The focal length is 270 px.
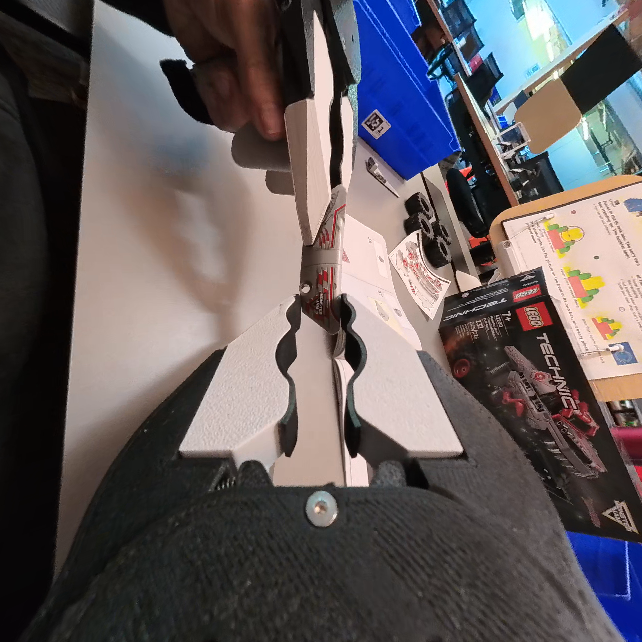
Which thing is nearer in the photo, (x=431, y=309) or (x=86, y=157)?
(x=86, y=157)

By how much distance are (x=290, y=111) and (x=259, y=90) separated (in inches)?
0.98

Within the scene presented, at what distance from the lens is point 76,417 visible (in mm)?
123

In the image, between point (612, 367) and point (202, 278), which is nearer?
point (202, 278)

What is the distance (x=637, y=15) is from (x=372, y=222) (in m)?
8.36

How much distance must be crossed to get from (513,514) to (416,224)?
0.46 m

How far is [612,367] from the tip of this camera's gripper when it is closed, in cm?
49.0

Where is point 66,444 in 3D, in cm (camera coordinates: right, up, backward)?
(-11.1, -5.4, -11.8)

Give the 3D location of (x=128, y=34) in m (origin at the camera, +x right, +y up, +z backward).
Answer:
(-0.148, 0.219, -0.206)

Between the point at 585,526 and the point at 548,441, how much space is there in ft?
0.28

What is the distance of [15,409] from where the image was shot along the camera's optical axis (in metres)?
0.11

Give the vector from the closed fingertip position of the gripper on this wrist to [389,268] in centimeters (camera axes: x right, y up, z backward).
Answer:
(9.5, 5.9, -22.1)

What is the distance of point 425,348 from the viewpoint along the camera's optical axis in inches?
14.50

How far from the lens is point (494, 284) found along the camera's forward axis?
421 mm

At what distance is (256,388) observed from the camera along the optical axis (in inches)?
3.11

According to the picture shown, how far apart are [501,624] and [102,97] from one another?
0.29 meters

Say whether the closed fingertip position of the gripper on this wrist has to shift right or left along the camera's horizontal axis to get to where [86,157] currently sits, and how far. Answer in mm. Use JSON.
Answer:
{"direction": "left", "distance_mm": 139}

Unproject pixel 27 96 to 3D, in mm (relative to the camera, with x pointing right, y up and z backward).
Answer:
(-213, 163, -196)

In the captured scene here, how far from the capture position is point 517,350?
34.4cm

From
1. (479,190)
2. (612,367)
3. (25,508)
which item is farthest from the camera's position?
(479,190)

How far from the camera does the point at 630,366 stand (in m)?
0.38

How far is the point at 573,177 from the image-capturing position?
4686mm

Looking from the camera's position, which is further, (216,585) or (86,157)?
(86,157)

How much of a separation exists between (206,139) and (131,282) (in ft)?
0.49

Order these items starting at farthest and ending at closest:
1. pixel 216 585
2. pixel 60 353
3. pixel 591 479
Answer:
1. pixel 591 479
2. pixel 60 353
3. pixel 216 585

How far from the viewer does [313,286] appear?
0.479 ft

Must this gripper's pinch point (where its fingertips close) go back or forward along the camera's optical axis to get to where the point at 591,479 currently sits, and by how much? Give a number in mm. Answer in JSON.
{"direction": "forward", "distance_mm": 139}
